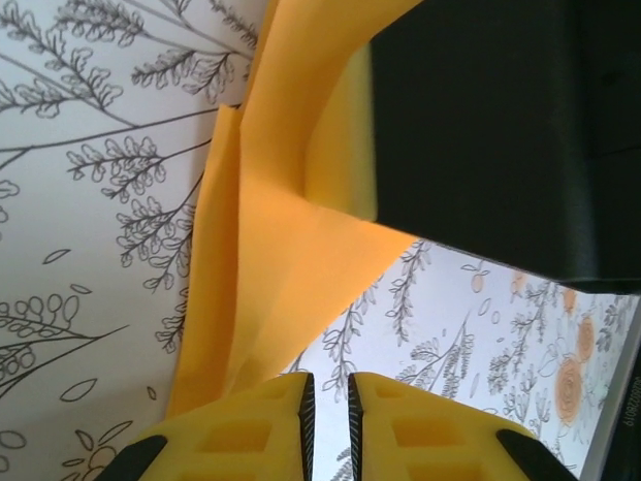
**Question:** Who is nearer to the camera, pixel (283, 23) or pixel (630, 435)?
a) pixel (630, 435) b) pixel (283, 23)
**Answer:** b

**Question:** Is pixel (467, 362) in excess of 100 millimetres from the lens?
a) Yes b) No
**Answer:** a

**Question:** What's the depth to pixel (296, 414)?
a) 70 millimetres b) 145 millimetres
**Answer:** a

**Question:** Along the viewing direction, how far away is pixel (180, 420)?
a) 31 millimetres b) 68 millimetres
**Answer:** b

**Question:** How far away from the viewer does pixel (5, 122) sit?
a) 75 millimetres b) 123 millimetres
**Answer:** a

